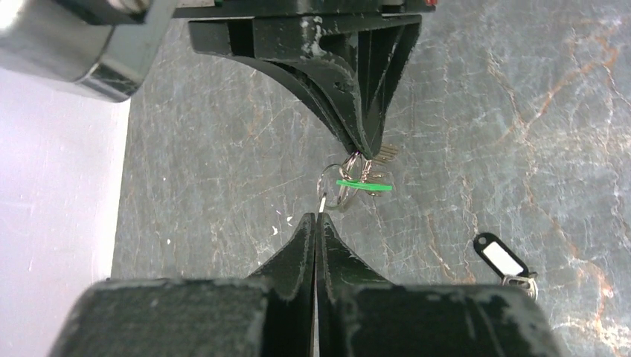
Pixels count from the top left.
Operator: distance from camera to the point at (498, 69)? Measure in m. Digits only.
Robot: 0.283
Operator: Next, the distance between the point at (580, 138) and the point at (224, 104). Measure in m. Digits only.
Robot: 0.402
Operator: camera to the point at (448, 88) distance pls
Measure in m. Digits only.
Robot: 0.303
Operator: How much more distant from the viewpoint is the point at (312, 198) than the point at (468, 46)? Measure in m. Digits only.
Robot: 0.068
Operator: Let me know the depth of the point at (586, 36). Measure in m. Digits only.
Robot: 0.253
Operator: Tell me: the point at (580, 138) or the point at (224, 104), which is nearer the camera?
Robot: point at (580, 138)
